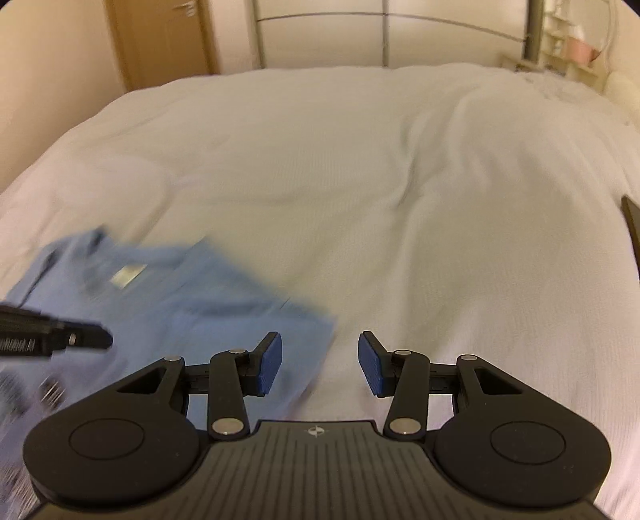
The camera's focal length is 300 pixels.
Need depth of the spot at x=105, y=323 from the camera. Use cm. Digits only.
21.1
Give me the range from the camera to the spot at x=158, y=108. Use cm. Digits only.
66.1
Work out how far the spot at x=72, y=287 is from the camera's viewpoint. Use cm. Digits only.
24.5
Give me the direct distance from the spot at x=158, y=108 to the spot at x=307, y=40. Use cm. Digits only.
140.0
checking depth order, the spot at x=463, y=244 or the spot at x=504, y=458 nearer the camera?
spot at x=504, y=458
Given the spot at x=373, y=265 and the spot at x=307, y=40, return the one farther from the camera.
spot at x=307, y=40
